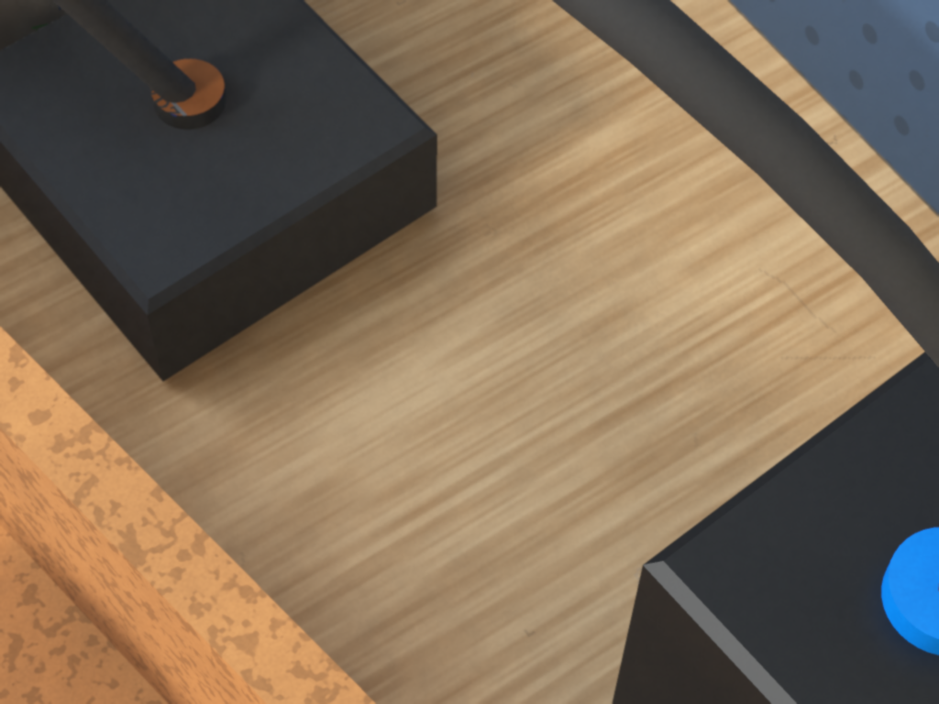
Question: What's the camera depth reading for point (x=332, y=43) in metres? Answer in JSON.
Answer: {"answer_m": 0.444}

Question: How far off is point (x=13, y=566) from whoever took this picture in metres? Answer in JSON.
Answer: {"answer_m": 0.405}

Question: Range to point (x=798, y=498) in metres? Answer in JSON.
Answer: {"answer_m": 0.284}

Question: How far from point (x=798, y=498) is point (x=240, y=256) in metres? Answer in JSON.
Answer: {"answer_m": 0.169}

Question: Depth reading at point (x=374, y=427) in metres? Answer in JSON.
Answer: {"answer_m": 0.427}

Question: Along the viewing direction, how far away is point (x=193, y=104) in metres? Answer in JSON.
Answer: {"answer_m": 0.428}

